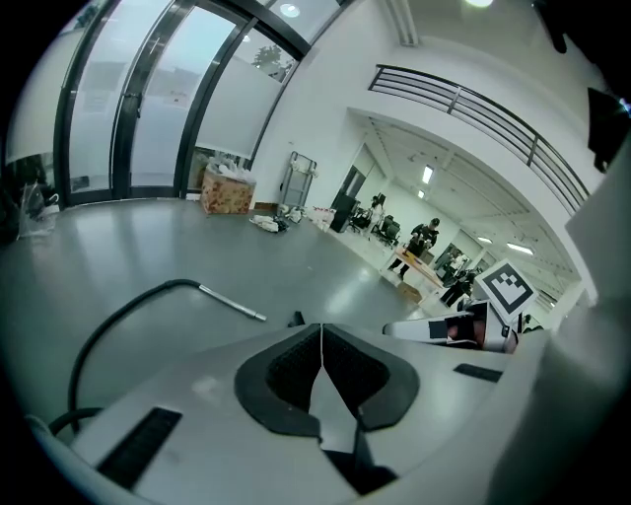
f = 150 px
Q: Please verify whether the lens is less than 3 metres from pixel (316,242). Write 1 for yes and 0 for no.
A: 1
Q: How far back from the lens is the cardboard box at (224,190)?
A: approx. 1.54 metres
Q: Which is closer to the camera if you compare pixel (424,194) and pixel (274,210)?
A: pixel (274,210)
